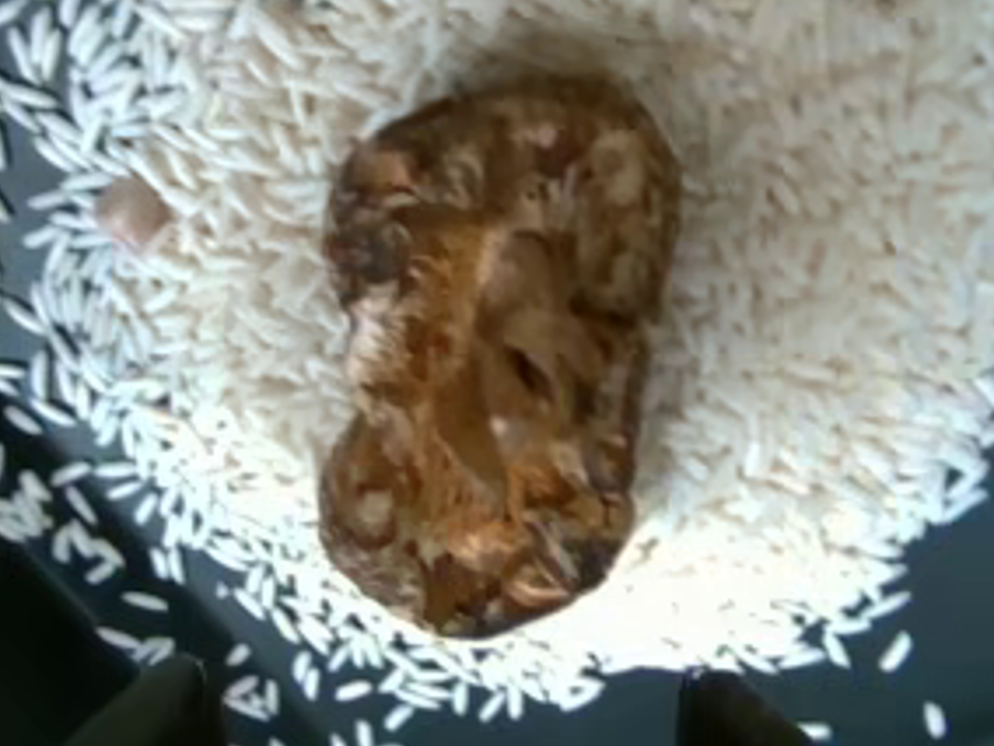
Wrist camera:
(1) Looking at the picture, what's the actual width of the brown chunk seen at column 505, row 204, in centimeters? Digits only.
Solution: 3.2
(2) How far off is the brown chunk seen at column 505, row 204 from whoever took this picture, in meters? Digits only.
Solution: 0.114
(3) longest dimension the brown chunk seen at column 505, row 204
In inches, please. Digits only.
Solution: 2.3
